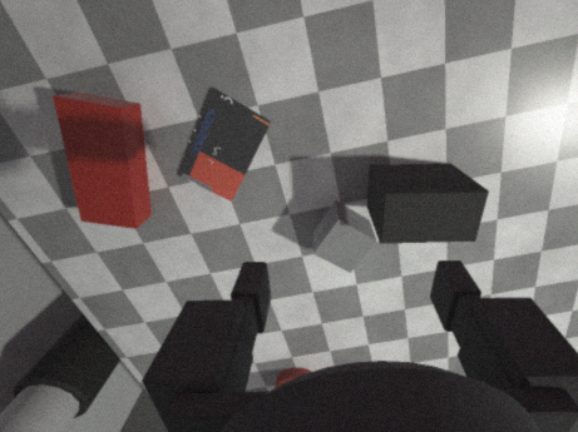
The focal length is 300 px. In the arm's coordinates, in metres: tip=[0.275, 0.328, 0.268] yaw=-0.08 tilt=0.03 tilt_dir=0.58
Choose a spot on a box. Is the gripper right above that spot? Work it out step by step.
Box: at (424, 203)
Where the gripper would land: (331, 159)
Offset right in the image ≈ 0.064 m
Offset up in the image ≈ -0.013 m
Image right, in the arm's axes = (cos(yaw), sin(yaw)) = (cos(-0.08), sin(-0.08)) = (0.997, -0.080)
Image up, in the arm's axes = (-sin(yaw), cos(yaw)) = (0.080, 0.997)
Move = offset right * image right + offset up * image up = 0.064 * (0.997, -0.080) + (-0.013) * (0.080, 0.997) = (0.063, -0.018) m
Goal = tip + move = (0.275, 0.328) + (0.063, -0.018) = (0.338, 0.310) m
Length of the move = sqrt(0.063^2 + (-0.018)^2) = 0.066 m
Lined up (within 0.02 m)? 0.066 >= 0.02, so no
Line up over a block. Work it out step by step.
Block: at (342, 237)
Where the gripper would land: (331, 159)
Offset right in the image ≈ 0.008 m
Offset up in the image ≈ -0.058 m
Image right, in the arm's axes = (cos(yaw), sin(yaw)) = (cos(-0.08), sin(-0.08)) = (0.997, -0.080)
Image up, in the arm's axes = (-sin(yaw), cos(yaw)) = (0.080, 0.997)
Move = offset right * image right + offset up * image up = 0.008 * (0.997, -0.080) + (-0.058) * (0.080, 0.997) = (0.003, -0.058) m
Goal = tip + move = (0.275, 0.328) + (0.003, -0.058) = (0.278, 0.270) m
Length of the move = sqrt(0.003^2 + (-0.058)^2) = 0.058 m
Lined up before moving (within 0.02 m)? 0.058 >= 0.02, so no
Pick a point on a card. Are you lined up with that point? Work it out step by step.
Card: at (222, 144)
Where the gripper would land: (331, 159)
Offset right in the image ≈ -0.096 m
Offset up in the image ≈ 0.015 m
Image right, in the arm's axes = (cos(yaw), sin(yaw)) = (cos(-0.08), sin(-0.08)) = (0.997, -0.080)
Image up, in the arm's axes = (-sin(yaw), cos(yaw)) = (0.080, 0.997)
Move = offset right * image right + offset up * image up = -0.096 * (0.997, -0.080) + 0.015 * (0.080, 0.997) = (-0.095, 0.023) m
Goal = tip + move = (0.275, 0.328) + (-0.095, 0.023) = (0.180, 0.351) m
Length of the move = sqrt((-0.095)^2 + 0.023^2) = 0.098 m
Lined up (within 0.02 m)? 0.098 >= 0.02, so no
